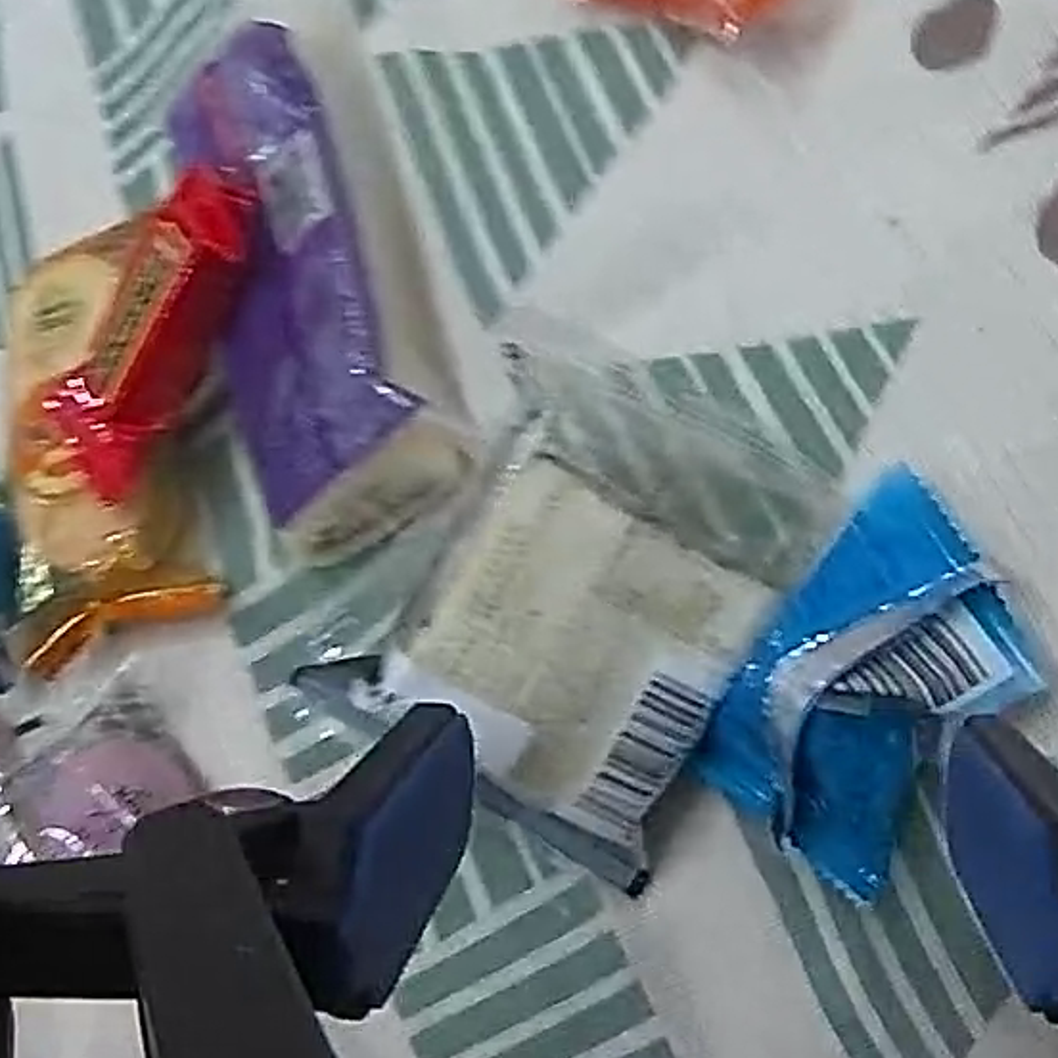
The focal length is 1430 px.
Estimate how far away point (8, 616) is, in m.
0.294
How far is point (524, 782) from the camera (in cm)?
23.6
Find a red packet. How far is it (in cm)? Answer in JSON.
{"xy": [138, 382], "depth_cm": 27.7}
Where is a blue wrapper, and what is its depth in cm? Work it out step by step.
Pixel: (905, 641)
Endpoints: (764, 831), (982, 556)
Size in the image = sqrt((982 - 764)^2 + (831 - 556)^2) = 351 px
Real size ≈ 5.9 cm
Distance from the camera = focal length * real size / size in the image = 1430 * 5.9 / 351 = 24.0 cm
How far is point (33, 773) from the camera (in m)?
0.288
